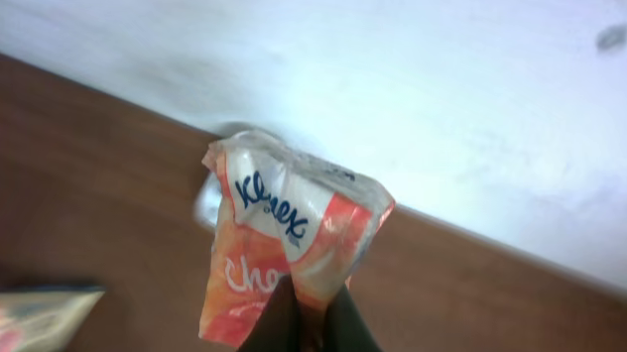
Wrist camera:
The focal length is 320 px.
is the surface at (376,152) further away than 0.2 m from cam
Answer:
yep
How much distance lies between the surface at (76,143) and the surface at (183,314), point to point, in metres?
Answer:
0.299 m
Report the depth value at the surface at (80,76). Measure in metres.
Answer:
0.509 m
